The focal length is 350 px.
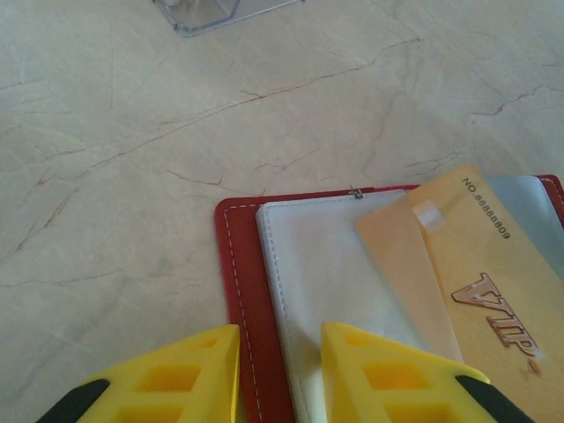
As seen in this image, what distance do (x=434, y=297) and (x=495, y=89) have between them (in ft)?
0.429

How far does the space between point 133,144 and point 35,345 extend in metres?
0.061

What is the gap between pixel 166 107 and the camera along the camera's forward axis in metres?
0.115

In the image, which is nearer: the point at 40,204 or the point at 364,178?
the point at 40,204

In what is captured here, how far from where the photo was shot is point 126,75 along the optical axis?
11.5 cm

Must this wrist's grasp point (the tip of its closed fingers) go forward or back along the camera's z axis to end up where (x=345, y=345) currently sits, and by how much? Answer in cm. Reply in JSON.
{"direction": "back", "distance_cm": 1.7}

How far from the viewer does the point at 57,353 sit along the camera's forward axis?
84 millimetres

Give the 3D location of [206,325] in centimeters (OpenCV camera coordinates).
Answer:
(-2.0, 3.2, 9.7)

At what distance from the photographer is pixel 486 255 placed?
0.378 feet

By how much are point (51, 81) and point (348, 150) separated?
10.3cm

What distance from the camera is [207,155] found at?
0.114 meters

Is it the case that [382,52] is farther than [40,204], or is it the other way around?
[382,52]

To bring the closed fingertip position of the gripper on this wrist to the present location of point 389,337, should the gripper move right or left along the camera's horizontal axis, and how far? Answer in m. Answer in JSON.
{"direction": "right", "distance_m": 0.033}

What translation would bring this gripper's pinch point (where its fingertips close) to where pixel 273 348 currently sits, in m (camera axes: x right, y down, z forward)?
(-0.002, 0.003, 0.004)

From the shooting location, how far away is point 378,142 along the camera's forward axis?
0.140 meters

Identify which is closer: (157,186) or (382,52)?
(157,186)

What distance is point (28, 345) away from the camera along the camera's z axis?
3.27 inches

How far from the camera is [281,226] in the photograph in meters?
0.107

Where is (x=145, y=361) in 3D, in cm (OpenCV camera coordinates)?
(-2.7, 3.0, 7.0)

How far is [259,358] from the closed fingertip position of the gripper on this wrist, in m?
0.008

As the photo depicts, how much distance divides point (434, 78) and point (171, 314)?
0.156m

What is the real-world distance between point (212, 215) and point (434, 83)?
4.98 inches

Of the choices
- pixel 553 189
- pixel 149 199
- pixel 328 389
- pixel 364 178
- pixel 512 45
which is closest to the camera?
pixel 328 389

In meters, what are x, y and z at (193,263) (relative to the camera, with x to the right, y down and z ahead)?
(-0.025, 0.015, 0.102)

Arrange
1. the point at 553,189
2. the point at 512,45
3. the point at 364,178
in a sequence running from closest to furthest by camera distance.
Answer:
the point at 364,178, the point at 553,189, the point at 512,45

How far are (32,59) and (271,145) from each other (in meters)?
0.080

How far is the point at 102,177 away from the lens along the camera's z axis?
0.333 feet
